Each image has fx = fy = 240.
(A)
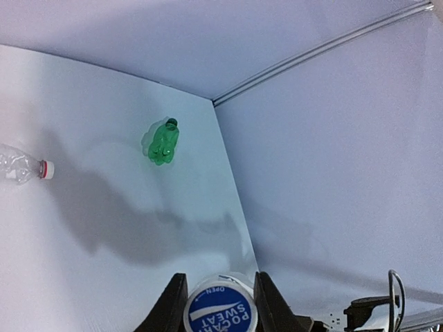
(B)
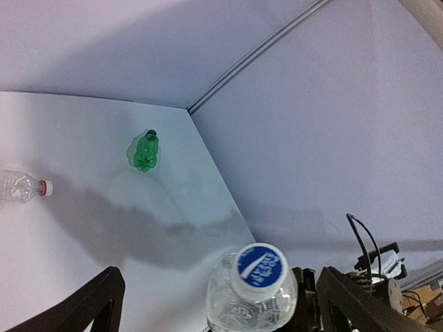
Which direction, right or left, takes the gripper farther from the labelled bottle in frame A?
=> Right.
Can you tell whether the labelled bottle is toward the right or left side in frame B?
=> Left.
